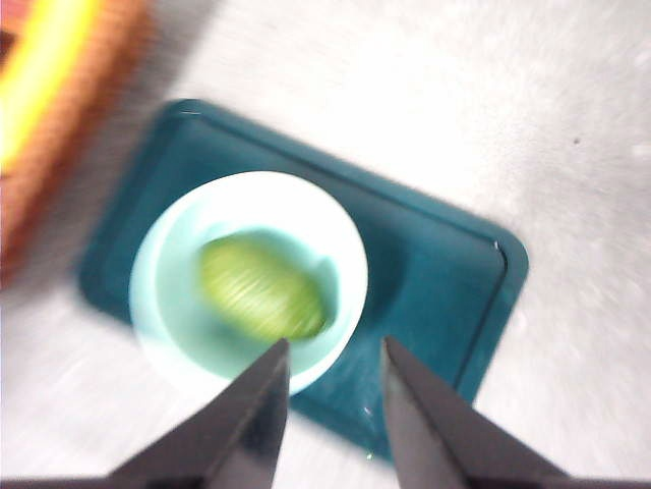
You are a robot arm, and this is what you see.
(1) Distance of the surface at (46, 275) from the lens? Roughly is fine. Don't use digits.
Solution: Thirty-one centimetres
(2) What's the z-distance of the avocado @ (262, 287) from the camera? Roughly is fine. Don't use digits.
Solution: Twenty-four centimetres
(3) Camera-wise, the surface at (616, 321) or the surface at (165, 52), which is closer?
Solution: The surface at (616, 321)
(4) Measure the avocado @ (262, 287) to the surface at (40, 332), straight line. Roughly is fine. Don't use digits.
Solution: Seventeen centimetres
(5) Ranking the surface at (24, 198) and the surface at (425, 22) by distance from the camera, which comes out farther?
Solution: The surface at (425, 22)
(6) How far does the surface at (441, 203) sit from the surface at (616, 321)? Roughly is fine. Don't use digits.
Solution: Twelve centimetres
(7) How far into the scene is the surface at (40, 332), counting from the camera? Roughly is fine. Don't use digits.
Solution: Thirty-one centimetres
